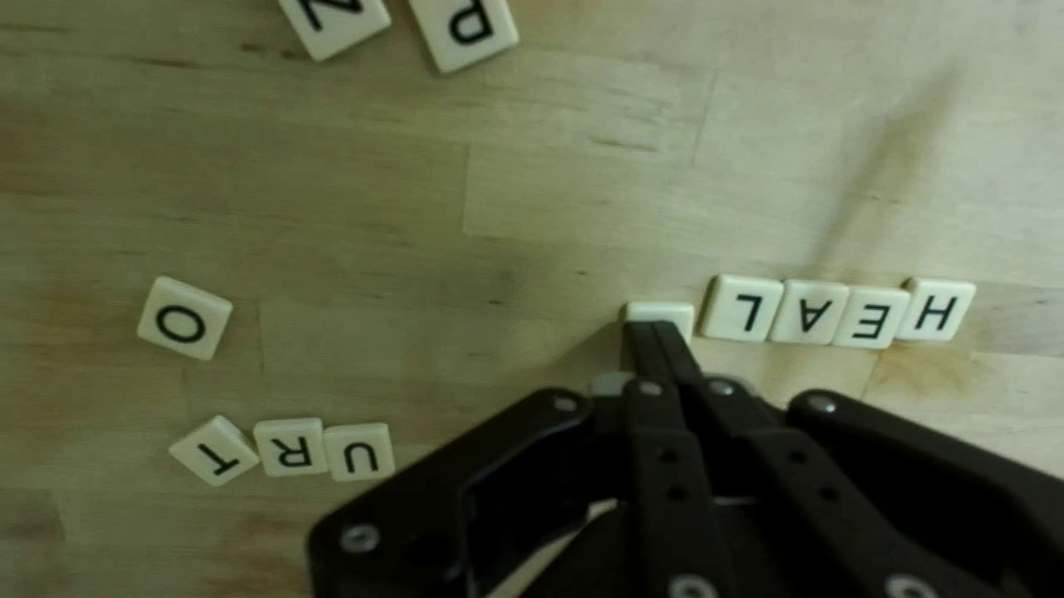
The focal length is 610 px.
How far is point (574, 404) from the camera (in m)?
0.119
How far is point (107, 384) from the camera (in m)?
0.168
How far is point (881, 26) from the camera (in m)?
0.142
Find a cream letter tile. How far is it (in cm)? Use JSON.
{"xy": [662, 311], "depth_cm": 17.0}
